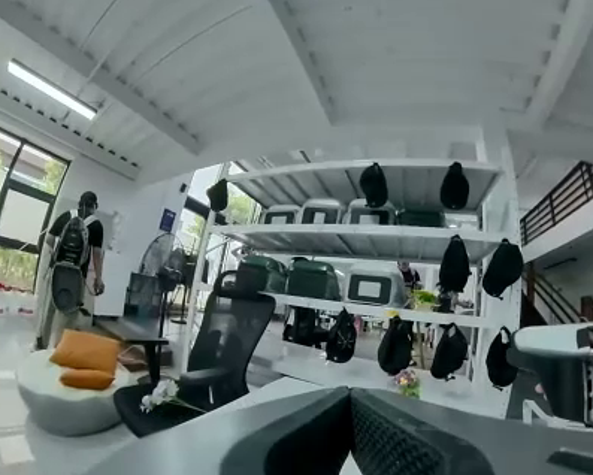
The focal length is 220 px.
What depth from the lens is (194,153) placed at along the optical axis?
306.2 centimetres

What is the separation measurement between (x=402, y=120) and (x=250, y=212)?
12.856ft

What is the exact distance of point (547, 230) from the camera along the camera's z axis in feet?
10.04

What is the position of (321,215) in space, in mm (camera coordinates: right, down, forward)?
(157, -139, 1436)

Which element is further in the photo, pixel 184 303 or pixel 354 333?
pixel 184 303

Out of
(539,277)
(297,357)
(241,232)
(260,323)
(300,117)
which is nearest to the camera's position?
(260,323)

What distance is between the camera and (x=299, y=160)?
4.44 meters

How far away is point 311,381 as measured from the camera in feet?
3.31

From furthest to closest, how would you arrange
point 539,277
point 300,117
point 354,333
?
point 539,277 → point 300,117 → point 354,333

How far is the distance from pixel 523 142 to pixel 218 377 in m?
2.87

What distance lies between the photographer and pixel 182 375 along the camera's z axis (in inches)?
25.88

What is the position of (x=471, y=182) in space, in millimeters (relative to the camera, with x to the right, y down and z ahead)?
(1027, -380, 1124)

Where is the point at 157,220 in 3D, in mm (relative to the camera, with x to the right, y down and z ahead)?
(-2730, -407, 4331)

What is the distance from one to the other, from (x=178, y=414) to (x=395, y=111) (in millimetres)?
2697

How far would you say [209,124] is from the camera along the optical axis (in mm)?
2725

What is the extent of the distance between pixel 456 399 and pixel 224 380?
1055 millimetres

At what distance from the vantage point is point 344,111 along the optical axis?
85.62 inches

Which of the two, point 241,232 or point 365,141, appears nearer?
point 241,232

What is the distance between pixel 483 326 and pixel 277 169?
5.045 feet

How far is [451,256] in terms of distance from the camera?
85.4 centimetres

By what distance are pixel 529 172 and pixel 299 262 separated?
16.431ft

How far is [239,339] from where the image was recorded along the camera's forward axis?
1.08m

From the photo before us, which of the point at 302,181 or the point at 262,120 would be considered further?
the point at 262,120
